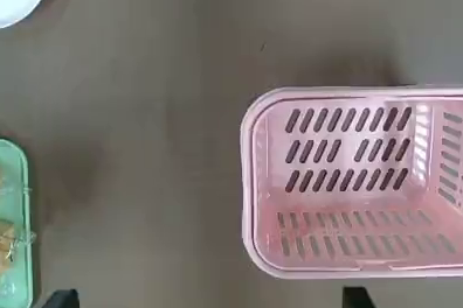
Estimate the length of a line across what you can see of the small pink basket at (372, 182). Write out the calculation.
Actual size ≈ 19.1 cm
Edges: (380, 88), (382, 275)
Apparent size = √((382 - 380)² + (275 - 88)²) = 187 px
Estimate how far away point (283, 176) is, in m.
0.61
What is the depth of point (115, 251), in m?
0.64
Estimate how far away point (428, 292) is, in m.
0.64
